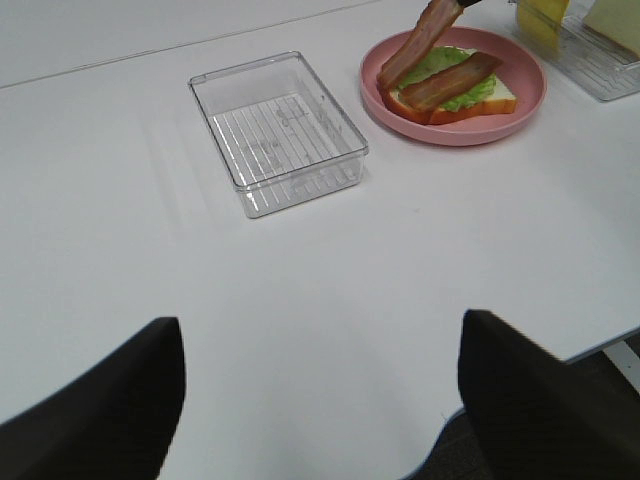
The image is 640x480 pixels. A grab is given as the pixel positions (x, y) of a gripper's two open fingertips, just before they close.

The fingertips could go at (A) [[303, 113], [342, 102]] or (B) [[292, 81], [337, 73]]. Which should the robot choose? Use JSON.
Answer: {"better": "A", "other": "off_balance"}

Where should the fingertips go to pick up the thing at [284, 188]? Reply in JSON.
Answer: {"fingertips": [[306, 122], [354, 114]]}

